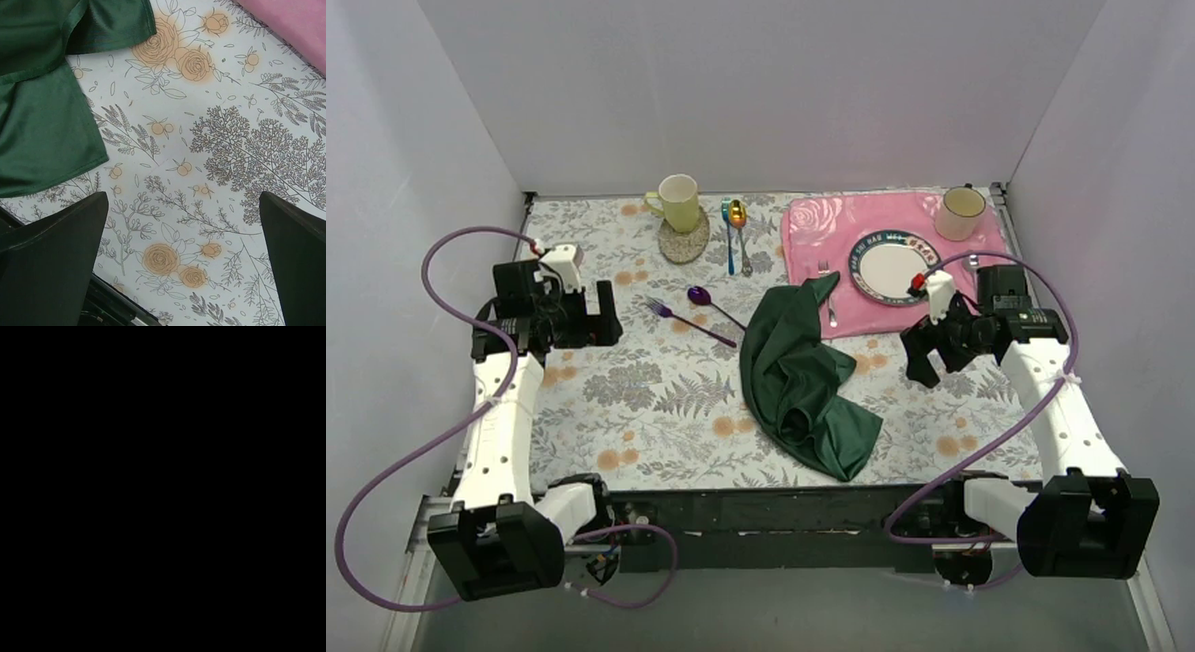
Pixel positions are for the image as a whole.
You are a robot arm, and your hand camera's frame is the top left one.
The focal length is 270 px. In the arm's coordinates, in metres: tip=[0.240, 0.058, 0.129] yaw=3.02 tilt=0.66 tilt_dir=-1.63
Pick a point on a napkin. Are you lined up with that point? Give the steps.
Napkin: pixel (26, 139)
Where the gripper would land if lowered straight down: (189, 156)
Error right in the image ~ -0.163 m
Error up in the image ~ 0.015 m
Image right, in the arm's axes = (cos(yaw), sin(yaw)) = (cos(3.02), sin(3.02)) = (-0.993, 0.121)
Image up, in the arm's axes = (-sin(yaw), cos(yaw)) = (-0.121, -0.993)
Move = error right * image right + error up * image up = -0.163 * (-0.993, 0.121) + 0.015 * (-0.121, -0.993) = (0.160, -0.035) m
Goal = tip + move = (0.240, 0.058) + (0.160, -0.035) = (0.400, 0.023) m
Distance to move = sqrt(0.160**2 + (-0.035)**2) = 0.164 m
Lined up (within 0.02 m)? 0.164 >= 0.02, so no
